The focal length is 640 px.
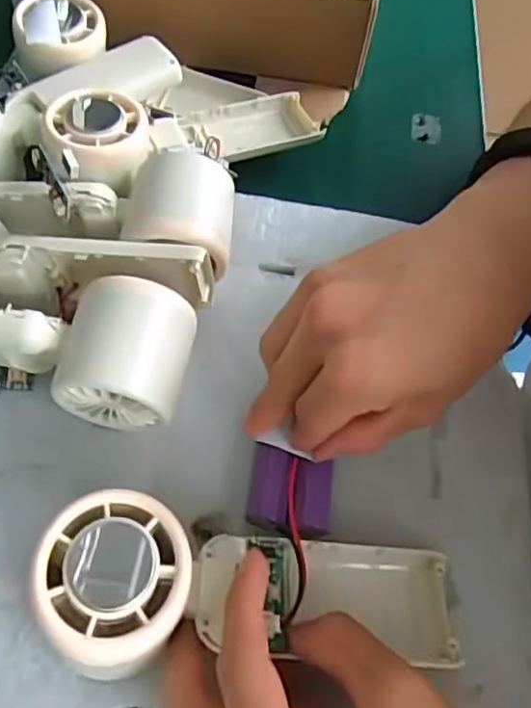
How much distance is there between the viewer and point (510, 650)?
0.942 ft

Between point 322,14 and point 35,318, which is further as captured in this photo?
point 322,14

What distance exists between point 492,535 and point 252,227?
19.7 centimetres

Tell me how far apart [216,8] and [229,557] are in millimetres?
330

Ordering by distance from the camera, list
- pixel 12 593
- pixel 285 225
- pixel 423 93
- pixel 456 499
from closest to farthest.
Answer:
pixel 12 593, pixel 456 499, pixel 285 225, pixel 423 93

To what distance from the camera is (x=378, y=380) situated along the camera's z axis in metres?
0.225

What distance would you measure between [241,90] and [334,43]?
70 millimetres

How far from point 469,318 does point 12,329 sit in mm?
190

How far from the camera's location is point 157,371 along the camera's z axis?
274mm

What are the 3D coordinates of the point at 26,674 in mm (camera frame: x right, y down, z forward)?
(-94, 123, 264)

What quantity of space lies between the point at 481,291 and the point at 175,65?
0.818 ft

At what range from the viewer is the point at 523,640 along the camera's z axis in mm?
289

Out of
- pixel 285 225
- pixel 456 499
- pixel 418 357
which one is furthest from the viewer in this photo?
pixel 285 225

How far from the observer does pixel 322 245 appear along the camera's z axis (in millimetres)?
368

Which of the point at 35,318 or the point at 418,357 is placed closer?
the point at 418,357

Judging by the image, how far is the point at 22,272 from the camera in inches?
11.83

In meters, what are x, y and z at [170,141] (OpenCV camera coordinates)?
(-0.056, -0.125, 0.353)

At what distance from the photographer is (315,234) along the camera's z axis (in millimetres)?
372

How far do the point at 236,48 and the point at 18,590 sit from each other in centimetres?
34.9

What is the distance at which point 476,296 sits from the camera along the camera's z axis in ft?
0.758

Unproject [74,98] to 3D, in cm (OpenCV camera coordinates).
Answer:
(-10.5, -14.1, 33.0)

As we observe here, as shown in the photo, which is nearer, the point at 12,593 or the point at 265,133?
the point at 12,593

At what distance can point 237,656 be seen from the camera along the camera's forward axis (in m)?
0.224
